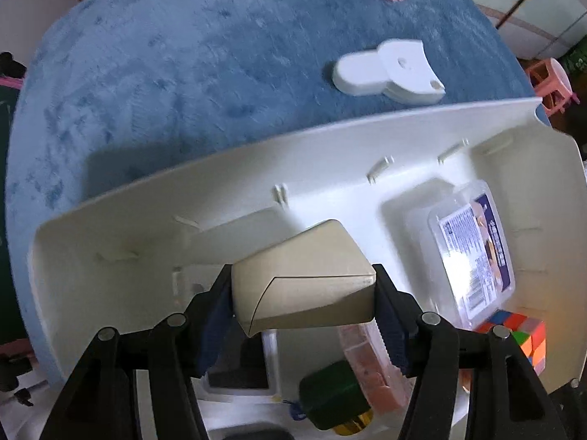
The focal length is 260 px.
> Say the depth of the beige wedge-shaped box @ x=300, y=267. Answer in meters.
Around 0.10 m.
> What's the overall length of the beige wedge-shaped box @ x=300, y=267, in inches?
About 2 in.
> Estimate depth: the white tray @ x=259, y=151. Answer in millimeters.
80 mm, roughly.
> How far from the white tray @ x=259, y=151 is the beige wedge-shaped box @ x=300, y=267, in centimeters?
They're about 5 cm apart.
